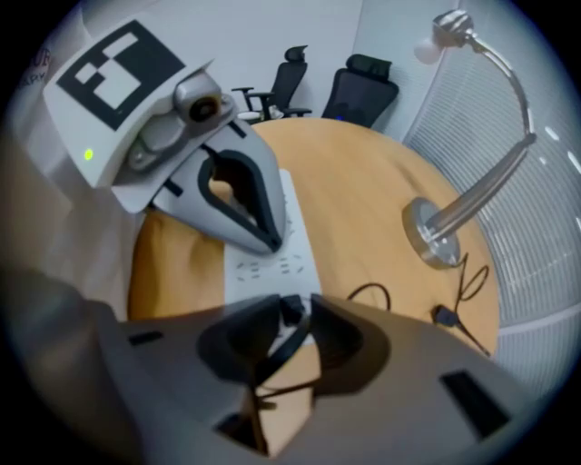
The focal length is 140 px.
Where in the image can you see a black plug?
(289, 313)

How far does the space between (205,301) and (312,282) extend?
0.124 meters

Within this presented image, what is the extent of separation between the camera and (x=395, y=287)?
157mm

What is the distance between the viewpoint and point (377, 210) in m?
0.223

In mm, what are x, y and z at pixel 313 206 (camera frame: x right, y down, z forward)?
(31, -34, 211)

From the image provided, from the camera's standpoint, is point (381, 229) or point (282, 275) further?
point (381, 229)

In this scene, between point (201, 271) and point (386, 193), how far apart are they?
1.144ft

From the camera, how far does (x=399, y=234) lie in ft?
0.663

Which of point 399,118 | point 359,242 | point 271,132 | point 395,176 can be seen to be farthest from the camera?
point 399,118

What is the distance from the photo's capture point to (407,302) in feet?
0.481

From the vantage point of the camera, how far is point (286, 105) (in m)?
1.010

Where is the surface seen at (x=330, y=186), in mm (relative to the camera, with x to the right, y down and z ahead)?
(68, -77, 239)

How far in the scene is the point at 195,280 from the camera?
14.0cm

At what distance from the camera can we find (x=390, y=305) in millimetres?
144

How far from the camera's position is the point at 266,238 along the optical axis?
112mm

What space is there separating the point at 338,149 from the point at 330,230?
25.4 centimetres

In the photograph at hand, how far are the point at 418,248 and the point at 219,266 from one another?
30.4 centimetres

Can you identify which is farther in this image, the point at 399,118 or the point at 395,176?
the point at 399,118
